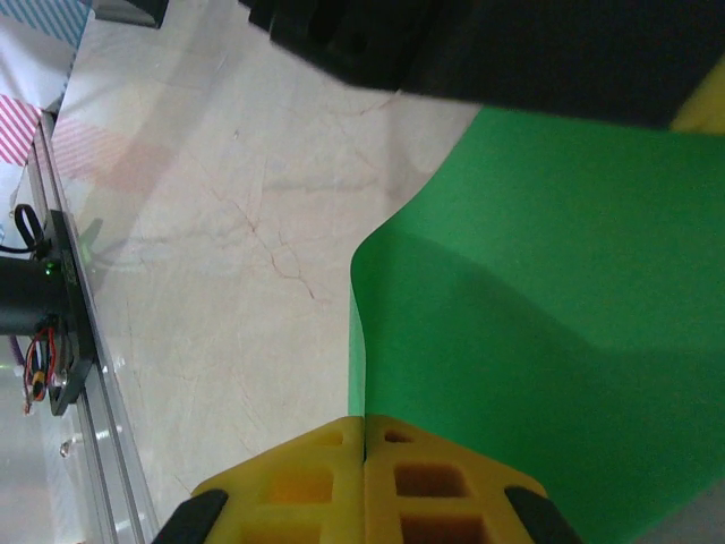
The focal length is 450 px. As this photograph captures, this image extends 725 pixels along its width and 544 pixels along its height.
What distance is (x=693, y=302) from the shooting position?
0.086 metres

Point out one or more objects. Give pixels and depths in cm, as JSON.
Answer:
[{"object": "paper", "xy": [544, 339], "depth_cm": 10.4}]

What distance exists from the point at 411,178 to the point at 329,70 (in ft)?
0.254

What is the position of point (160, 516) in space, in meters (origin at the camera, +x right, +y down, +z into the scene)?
(-0.098, 0.120, 0.219)

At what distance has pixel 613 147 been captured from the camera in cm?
9.9

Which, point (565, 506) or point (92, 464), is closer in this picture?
point (565, 506)

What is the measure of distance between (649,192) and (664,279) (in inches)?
0.74

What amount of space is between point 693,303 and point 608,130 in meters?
0.042

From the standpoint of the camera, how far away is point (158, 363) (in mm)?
243

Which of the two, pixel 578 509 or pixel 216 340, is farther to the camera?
pixel 216 340

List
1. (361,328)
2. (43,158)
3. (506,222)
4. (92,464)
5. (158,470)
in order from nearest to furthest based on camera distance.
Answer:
(506,222) → (361,328) → (158,470) → (92,464) → (43,158)

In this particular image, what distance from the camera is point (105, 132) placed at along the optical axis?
0.362 m

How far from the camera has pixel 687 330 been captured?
8.6cm

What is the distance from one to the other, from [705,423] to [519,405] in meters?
0.036

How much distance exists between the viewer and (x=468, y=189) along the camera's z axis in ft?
0.408

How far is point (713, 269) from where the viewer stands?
0.085m

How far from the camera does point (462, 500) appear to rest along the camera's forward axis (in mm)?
61

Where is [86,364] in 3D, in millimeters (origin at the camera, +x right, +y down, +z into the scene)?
(-191, 64, 311)
